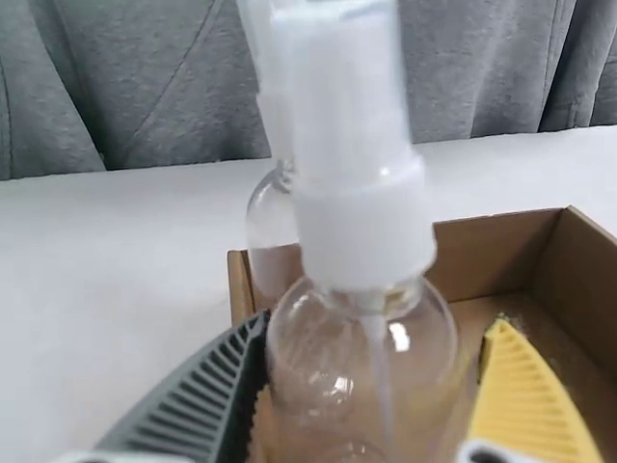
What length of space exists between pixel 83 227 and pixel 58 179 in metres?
0.089

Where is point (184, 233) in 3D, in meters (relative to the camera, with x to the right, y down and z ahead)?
(-0.093, 0.001, 0.323)

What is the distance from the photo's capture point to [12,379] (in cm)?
23.1

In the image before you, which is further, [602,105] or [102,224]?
[602,105]

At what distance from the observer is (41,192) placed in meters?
0.378

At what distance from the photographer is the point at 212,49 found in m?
0.386

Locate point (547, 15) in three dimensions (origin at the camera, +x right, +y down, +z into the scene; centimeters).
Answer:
(21.9, -20.1, 40.3)

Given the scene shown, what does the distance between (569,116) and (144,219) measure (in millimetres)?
449

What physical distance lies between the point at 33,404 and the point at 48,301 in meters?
0.074

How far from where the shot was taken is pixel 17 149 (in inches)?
15.80

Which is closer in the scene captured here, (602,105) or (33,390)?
(33,390)

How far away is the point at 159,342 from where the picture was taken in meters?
0.245

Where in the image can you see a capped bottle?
(354, 290)

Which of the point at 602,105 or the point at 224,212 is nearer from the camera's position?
the point at 224,212

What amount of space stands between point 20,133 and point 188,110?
150mm

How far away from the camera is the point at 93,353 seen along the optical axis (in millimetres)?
241

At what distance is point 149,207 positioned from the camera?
13.78 inches

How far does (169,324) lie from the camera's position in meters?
0.254
